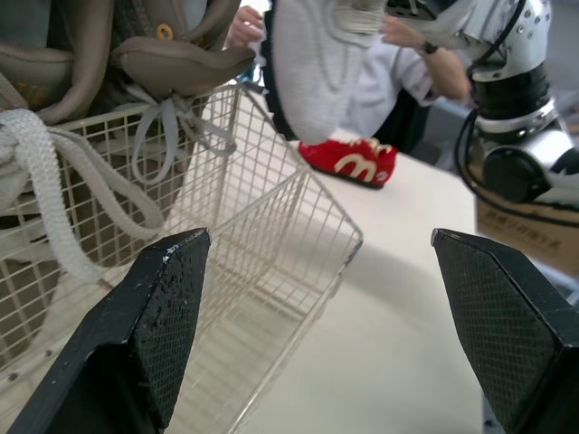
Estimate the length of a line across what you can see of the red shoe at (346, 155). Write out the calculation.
True span: about 6.0 cm
Edge pixels: (340, 177), (351, 141)
Span in the image = sqrt((351 - 340)^2 + (177 - 141)^2) = 38 px
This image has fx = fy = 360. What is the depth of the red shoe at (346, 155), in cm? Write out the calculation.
Distance from the camera = focal length * true span / span in the image = 360 * 6.0 / 38 = 56.8 cm
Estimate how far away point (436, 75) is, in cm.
70.8
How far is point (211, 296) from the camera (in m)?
0.334
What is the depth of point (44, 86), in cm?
14.7
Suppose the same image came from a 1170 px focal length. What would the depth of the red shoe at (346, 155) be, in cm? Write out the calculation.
Distance from the camera = focal length * true span / span in the image = 1170 * 6.0 / 38 = 184.7 cm
